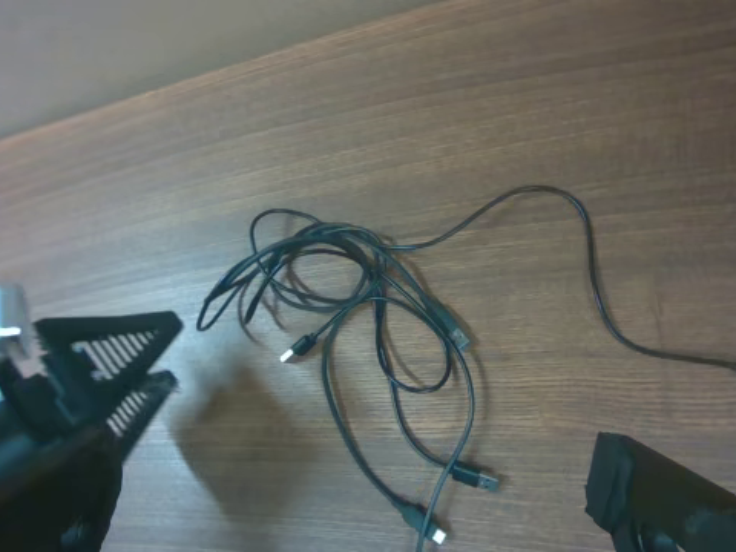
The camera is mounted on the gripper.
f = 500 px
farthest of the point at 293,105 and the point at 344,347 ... The point at 293,105
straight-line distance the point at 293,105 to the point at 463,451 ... 34.8 centimetres
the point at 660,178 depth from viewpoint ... 34.8 centimetres
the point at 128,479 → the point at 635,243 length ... 44.3 centimetres
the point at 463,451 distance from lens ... 33.8 centimetres
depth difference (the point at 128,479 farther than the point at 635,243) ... 7.9 centimetres
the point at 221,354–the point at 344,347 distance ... 11.3 centimetres
